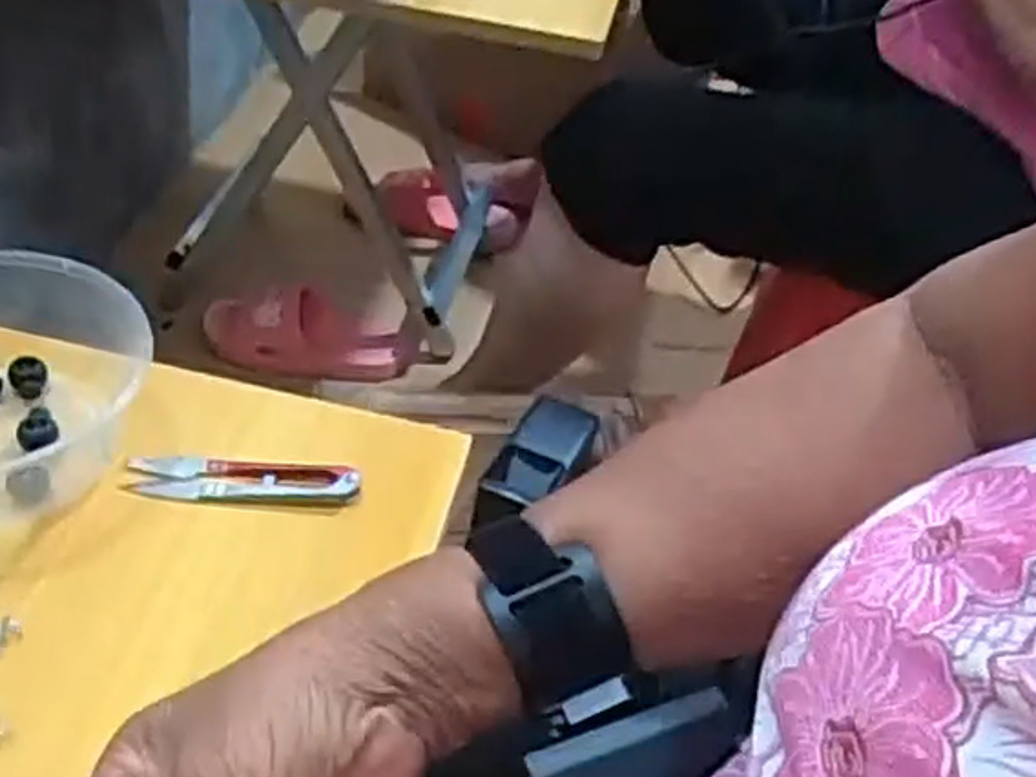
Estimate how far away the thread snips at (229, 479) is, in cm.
49.7
